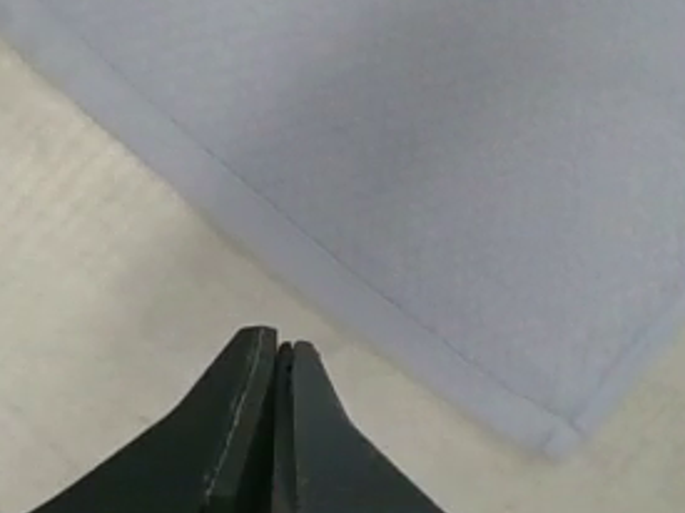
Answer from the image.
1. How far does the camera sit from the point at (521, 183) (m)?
0.267 metres
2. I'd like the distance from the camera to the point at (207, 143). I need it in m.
0.259 metres
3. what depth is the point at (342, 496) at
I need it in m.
0.087 metres
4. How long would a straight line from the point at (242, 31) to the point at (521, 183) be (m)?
0.085 metres
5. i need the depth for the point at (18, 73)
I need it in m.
0.251 metres
